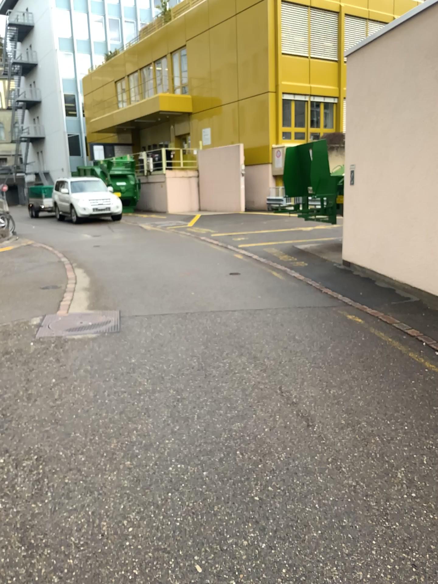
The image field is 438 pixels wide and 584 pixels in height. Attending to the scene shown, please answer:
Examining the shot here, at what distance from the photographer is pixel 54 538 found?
2170mm

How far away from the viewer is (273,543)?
214 cm

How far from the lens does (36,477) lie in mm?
2604

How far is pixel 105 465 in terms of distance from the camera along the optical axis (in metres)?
2.70

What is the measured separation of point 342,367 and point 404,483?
1539mm

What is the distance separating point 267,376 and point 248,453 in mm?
1120

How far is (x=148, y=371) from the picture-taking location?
155 inches

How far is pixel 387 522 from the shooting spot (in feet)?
7.45

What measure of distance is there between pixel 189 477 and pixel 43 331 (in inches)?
110

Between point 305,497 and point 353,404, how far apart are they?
1.13 m

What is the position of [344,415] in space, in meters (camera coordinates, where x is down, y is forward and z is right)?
(0.86, 3.25, 0.84)

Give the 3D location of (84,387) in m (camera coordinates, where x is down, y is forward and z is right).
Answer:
(0.77, 3.66, -1.00)

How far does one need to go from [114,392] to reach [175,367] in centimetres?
61

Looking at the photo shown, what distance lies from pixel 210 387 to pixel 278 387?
51 cm

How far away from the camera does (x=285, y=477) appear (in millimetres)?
2596

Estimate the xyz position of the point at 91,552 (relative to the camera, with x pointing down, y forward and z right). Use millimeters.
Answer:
(1141, 2092, -543)

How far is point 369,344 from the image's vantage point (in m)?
4.50

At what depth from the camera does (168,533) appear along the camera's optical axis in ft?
7.20
